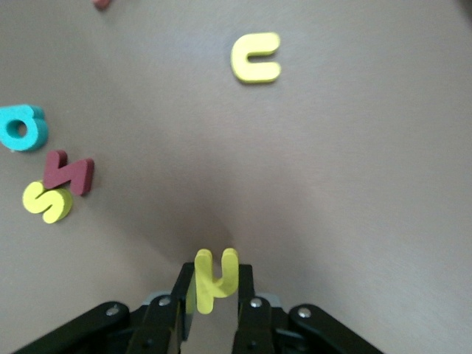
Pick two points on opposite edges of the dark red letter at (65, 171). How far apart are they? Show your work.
Actual size ≈ 2.6 cm
Edge pixels: (45, 167), (92, 177)
Size in pixels = √((92 - 45)² + (177 - 167)²) = 48 px
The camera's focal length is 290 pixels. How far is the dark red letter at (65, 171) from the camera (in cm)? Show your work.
Depth = focal length · actual size / size in pixels = 290 · 2.6 / 48 = 15.7 cm
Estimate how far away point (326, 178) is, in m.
0.165
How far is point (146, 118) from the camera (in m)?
0.161
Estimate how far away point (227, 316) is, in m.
0.179
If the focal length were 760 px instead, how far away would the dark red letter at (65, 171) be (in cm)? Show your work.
Depth = focal length · actual size / size in pixels = 760 · 2.6 / 48 = 41.2 cm
